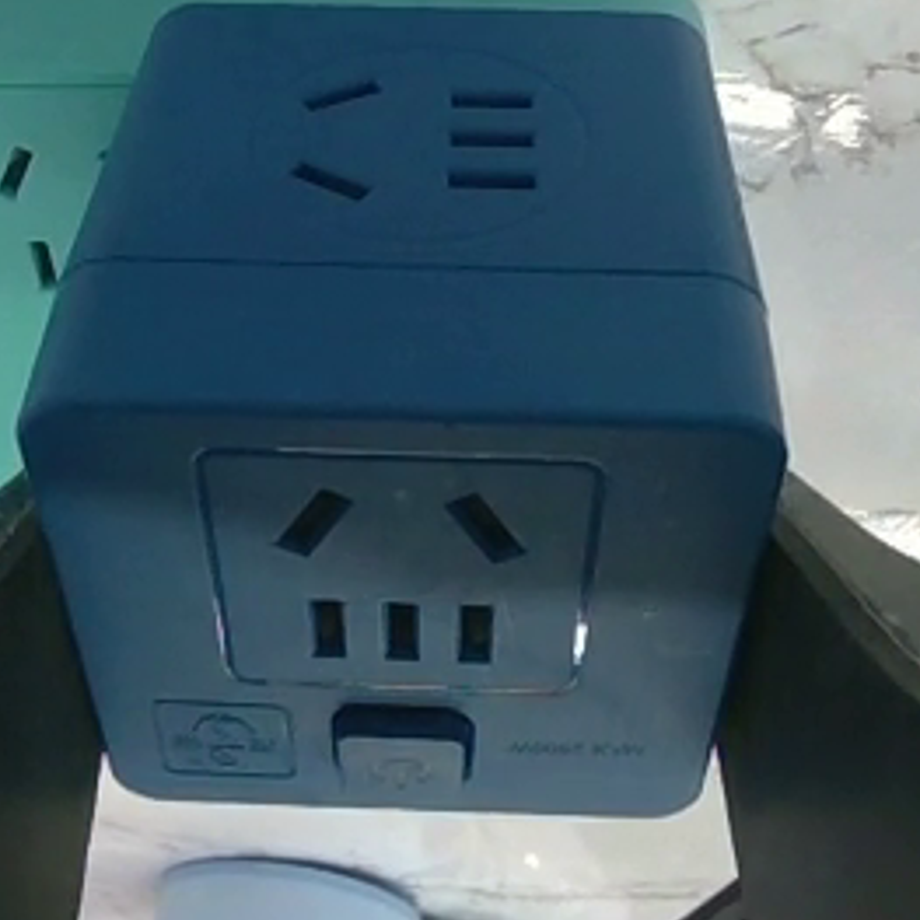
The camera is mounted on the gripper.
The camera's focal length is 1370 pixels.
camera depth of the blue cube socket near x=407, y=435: 4 inches
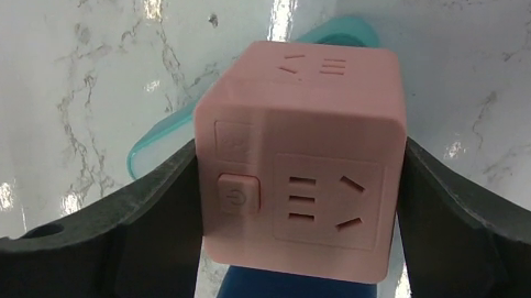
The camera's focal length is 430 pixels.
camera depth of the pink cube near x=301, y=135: 5 inches
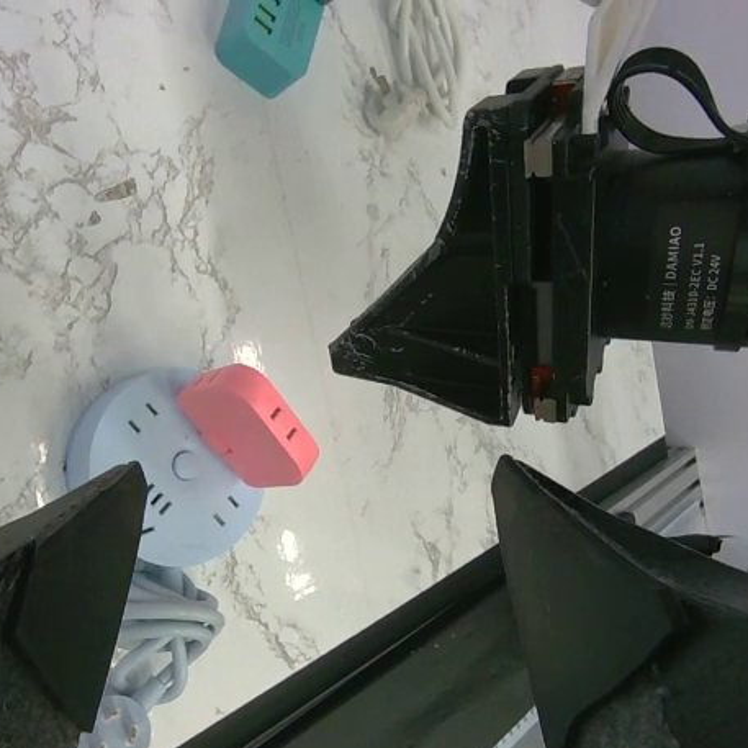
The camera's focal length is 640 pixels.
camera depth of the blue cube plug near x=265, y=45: 15 inches
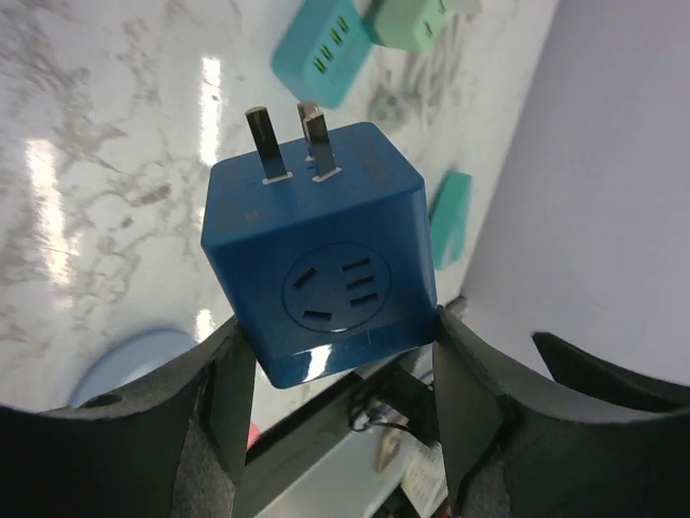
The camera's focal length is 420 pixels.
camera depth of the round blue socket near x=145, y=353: 11 inches
